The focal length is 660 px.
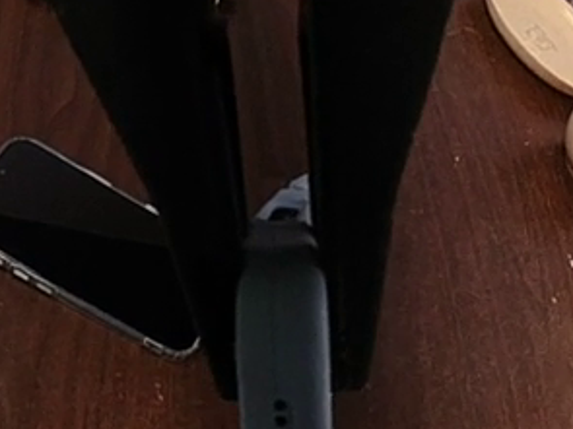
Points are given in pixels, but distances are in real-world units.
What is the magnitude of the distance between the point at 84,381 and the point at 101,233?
8.3 centimetres

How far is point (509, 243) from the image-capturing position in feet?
1.702

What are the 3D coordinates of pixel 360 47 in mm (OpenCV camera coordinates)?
(9, -20, 76)

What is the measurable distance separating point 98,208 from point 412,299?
0.713 ft

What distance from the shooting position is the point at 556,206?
0.577 m

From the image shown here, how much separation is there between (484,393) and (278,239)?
0.385 metres

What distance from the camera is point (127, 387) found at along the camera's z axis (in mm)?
325

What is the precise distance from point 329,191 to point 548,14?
78.3 cm

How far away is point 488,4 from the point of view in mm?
686

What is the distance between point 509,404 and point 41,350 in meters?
0.313

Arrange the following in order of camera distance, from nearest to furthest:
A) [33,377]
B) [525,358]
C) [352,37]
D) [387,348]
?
[352,37]
[33,377]
[387,348]
[525,358]

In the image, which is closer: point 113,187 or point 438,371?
point 113,187

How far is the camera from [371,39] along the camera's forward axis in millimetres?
76

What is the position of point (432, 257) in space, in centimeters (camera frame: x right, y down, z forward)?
(10.6, 3.1, 47.1)

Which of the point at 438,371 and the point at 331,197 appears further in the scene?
the point at 438,371

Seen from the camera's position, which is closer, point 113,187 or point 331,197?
point 331,197

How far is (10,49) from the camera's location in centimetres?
39.4

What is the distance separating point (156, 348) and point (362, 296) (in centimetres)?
26.9

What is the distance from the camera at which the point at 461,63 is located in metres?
0.624

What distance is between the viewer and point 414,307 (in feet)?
1.439

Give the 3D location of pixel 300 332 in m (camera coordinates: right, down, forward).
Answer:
(0.002, 0.015, 0.082)

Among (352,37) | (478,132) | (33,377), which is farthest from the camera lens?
(478,132)

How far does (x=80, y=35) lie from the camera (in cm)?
7.5
